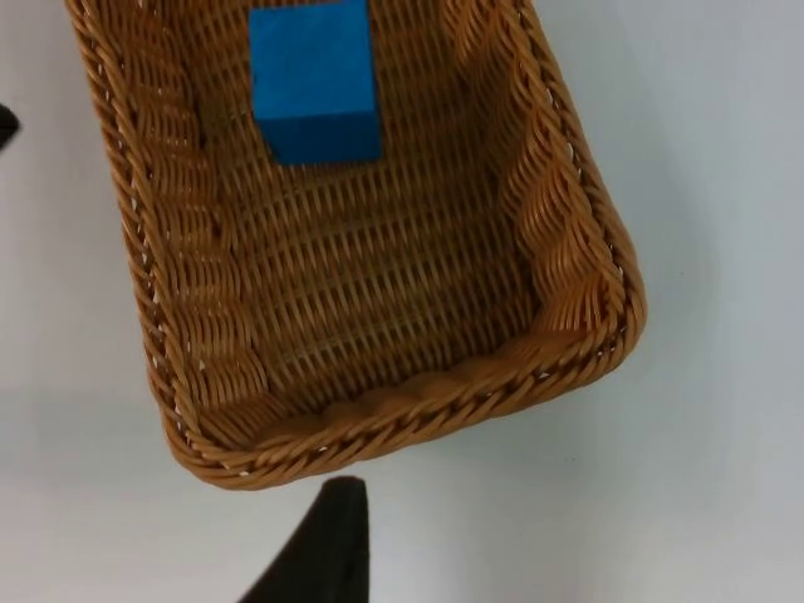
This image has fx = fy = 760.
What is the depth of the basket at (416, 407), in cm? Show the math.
Physical size ~ 19.1 cm
Edges: (128, 252), (589, 150)
Size in pixels = sqrt((589 - 128)**2 + (252 - 150)**2) = 472 px
Depth = focal length * physical size / size in pixels = 760 * 19.1 / 472 = 30.8 cm
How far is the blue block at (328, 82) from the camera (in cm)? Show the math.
Physical size ~ 5.0 cm
Edges: (252, 91), (373, 78)
Size in pixels = sqrt((373 - 252)**2 + (91 - 78)**2) = 122 px
Depth = focal length * physical size / size in pixels = 760 * 5.0 / 122 = 31.1 cm
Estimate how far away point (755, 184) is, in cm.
36.9
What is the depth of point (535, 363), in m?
0.292
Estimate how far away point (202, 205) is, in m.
0.353
